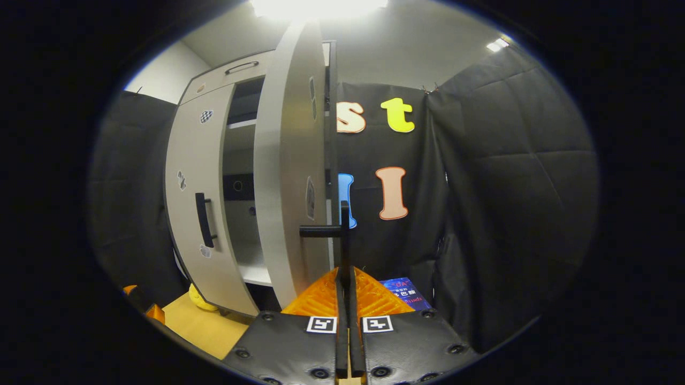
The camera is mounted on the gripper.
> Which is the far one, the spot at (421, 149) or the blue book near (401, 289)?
the spot at (421, 149)
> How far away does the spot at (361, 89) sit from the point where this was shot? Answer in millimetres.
946 millimetres
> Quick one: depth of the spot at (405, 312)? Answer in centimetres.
6.9 centimetres
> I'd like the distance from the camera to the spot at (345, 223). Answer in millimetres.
113 millimetres
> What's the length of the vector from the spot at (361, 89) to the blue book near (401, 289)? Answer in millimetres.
1311 millimetres
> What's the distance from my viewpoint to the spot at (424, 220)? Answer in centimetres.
93.2 centimetres
